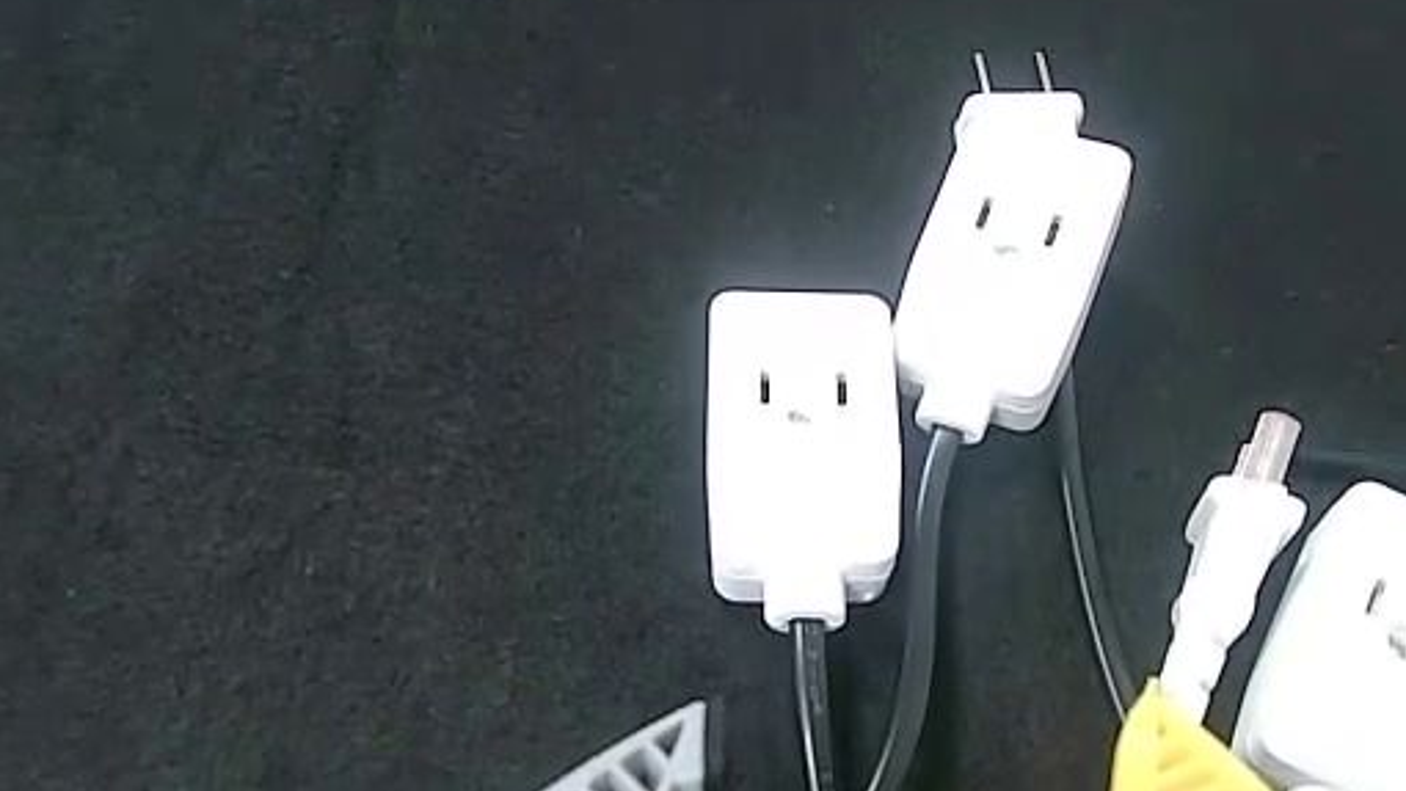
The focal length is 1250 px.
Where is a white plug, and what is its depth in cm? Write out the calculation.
Location: (803, 395)
Edges: (707, 460), (900, 460)
Size in the image = 900 - 707 = 193 px
Actual size ≈ 2.9 cm
Depth = focal length × actual size / size in the image = 1250 × 2.9 / 193 = 18.8 cm
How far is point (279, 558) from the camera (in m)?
0.197
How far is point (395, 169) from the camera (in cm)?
23.5
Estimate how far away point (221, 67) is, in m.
0.244
